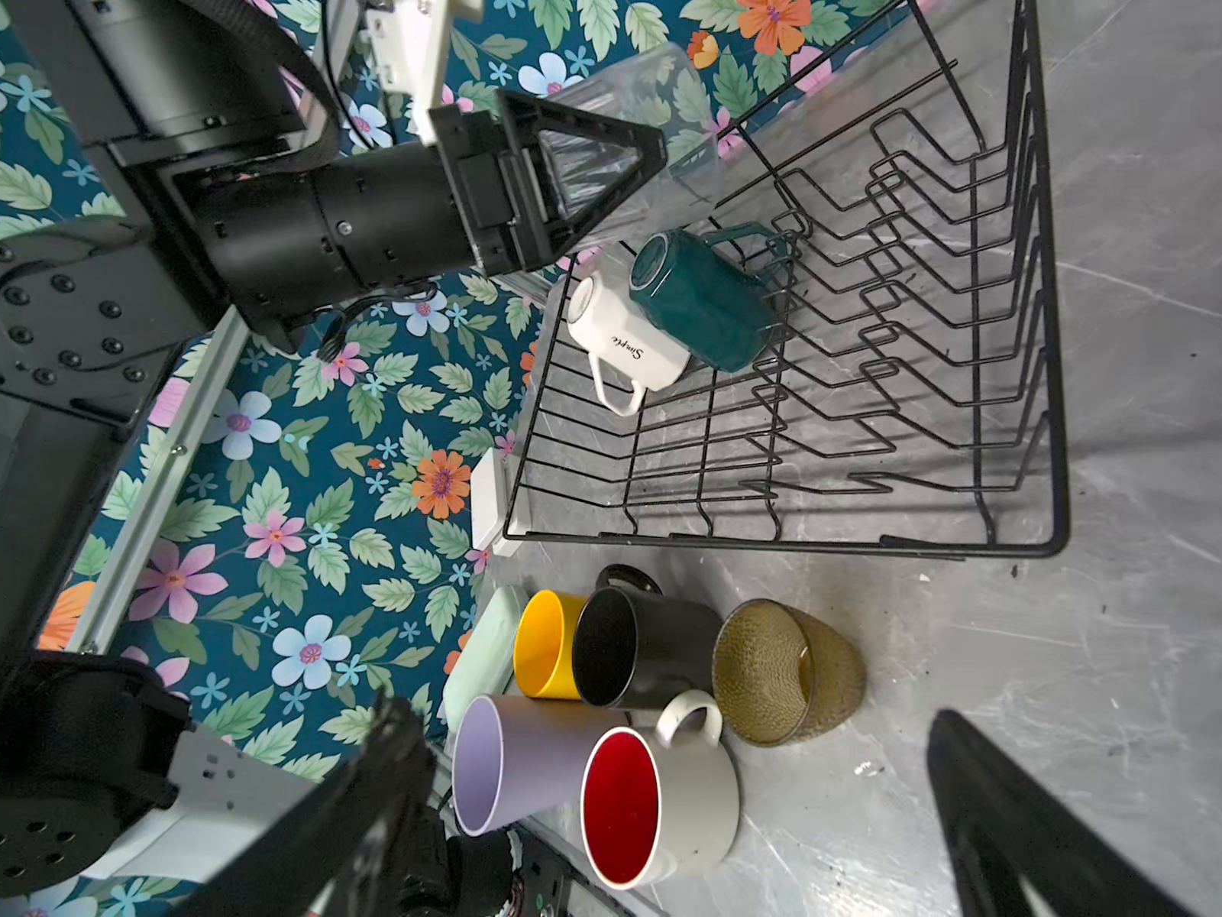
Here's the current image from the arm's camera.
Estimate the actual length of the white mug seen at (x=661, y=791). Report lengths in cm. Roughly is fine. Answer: 11 cm end to end.
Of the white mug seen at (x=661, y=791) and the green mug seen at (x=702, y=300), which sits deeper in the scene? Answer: The green mug lies farther out.
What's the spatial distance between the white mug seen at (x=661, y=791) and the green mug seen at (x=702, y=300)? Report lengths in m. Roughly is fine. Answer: My estimate is 0.32 m.
